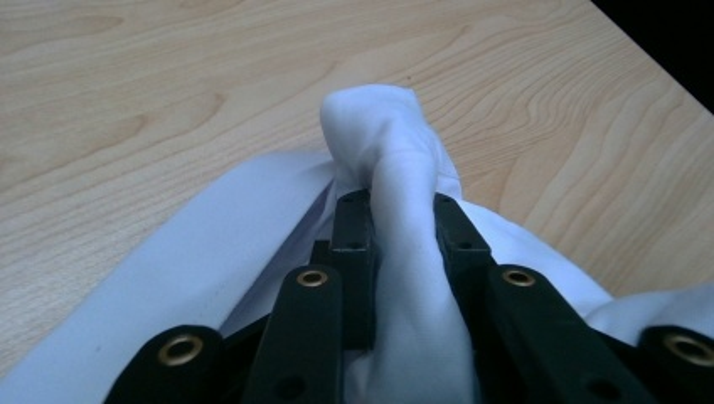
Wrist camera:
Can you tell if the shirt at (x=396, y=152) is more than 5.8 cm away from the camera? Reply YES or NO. YES
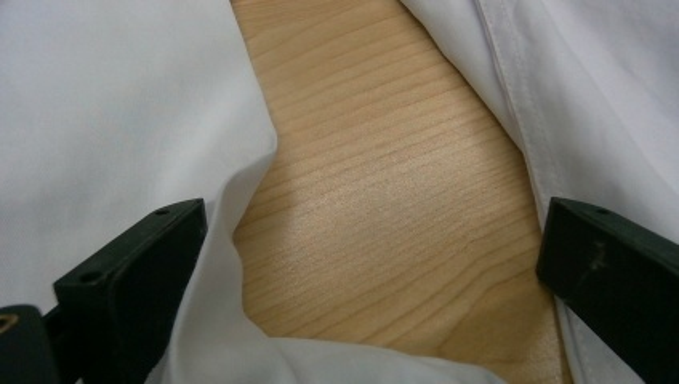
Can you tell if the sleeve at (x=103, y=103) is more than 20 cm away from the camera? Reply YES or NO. NO
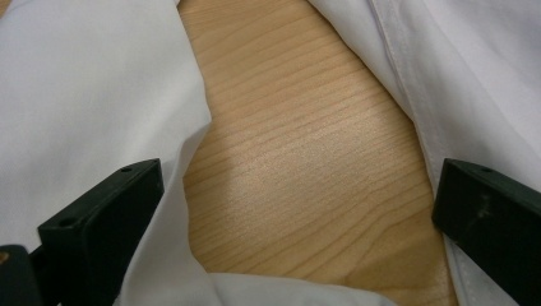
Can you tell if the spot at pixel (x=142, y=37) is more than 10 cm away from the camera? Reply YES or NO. YES
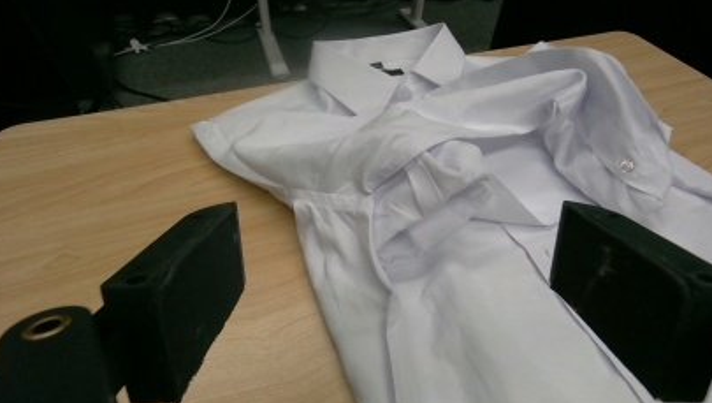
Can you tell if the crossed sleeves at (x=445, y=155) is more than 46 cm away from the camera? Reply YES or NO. NO
